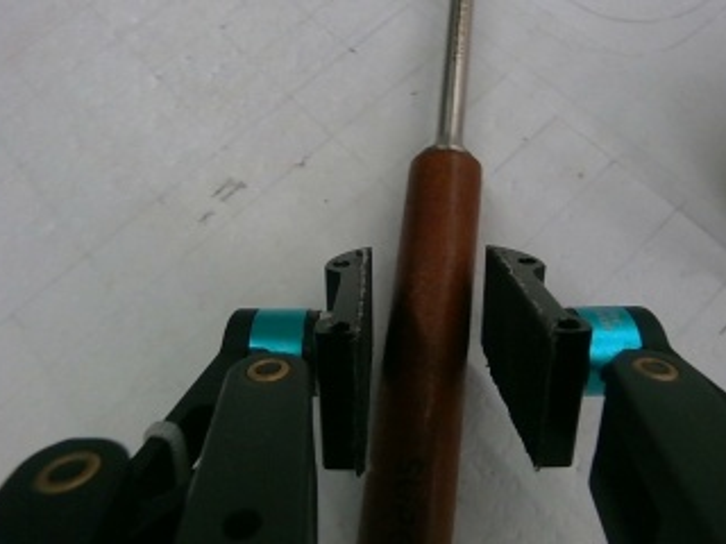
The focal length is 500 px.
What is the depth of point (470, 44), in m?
0.142
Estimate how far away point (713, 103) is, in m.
0.131
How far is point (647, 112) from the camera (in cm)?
13.2
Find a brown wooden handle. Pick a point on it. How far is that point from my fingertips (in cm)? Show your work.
Where the fingertips would meet: pixel (418, 299), depth ≈ 11.2 cm
Brown wooden handle: pixel (416, 434), depth ≈ 8.2 cm
Ahead = object depth − fingertip depth = 8.2 − 11.2 = -3.0 cm
Right of the fingertips ≈ -0.3 cm
Down from the fingertips ≈ 2.1 cm
Total distance = √(ahead² + right² + down²) = √((-3.0)² + (-0.3)² + 2.1²) = 3.7 cm
